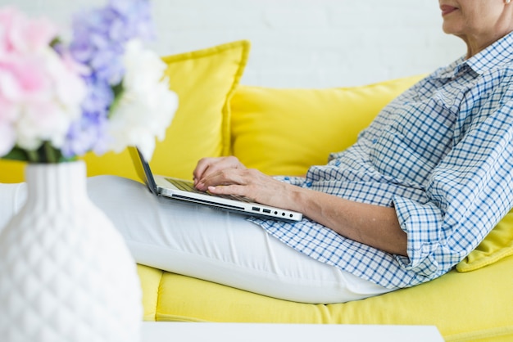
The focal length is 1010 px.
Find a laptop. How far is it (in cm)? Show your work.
Position in the image: (201, 196)
Edges: (137, 172), (299, 219)
Span in the image = √((299 - 137)² + (219 - 172)²) = 169 px
Physical span ≈ 28.0 cm
Depth = focal length × physical span / span in the image = 1010 × 28.0 / 169 = 167.3 cm
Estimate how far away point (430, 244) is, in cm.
165.6
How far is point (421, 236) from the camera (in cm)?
165.4
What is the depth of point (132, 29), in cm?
110.0
